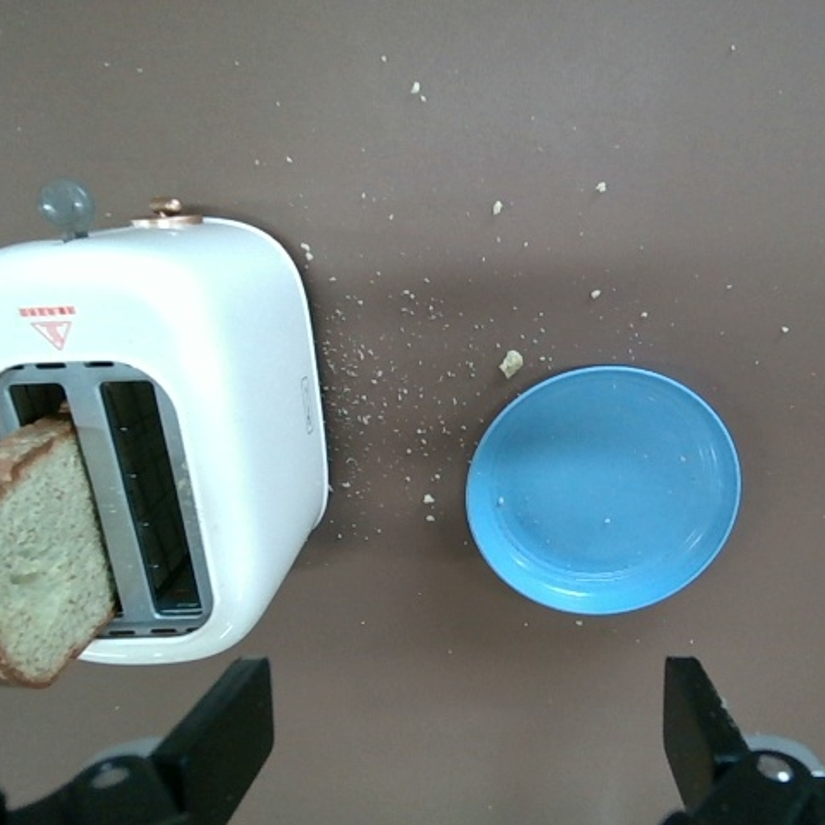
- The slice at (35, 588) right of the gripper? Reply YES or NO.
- NO
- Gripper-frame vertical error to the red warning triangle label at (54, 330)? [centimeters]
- The TCP, moving up or down in the end effector's frame to center on the red warning triangle label at (54, 330), needs to go 9.0 centimeters up.
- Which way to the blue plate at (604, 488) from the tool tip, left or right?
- Measured against the claw, the blue plate at (604, 488) lies right.
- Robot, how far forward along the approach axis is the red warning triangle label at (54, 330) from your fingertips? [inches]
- In the pointing direction, the distance still to close between the jaws and the red warning triangle label at (54, 330) is 5.3 inches.
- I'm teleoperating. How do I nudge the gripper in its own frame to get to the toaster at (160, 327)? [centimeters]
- In the gripper frame, the offset from the fingertips to the toaster at (160, 327) is 14.7 centimeters left, 9.2 centimeters up and 13.9 centimeters forward.
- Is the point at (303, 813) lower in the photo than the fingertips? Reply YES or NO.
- YES.
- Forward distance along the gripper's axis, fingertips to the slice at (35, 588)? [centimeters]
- The along-axis distance from the fingertips to the slice at (35, 588) works out to 12.7 centimeters.
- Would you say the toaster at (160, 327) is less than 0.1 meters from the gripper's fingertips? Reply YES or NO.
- NO
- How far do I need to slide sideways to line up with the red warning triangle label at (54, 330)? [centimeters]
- The lateral shift required before the jaws line up with the red warning triangle label at (54, 330) is 19.2 centimeters left.
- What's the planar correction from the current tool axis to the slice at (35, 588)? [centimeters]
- The in-plane displacement from the gripper axis to the slice at (35, 588) amounts to 20.2 centimeters left and 2.4 centimeters down.
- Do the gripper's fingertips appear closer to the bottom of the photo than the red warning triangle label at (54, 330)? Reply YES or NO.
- YES.
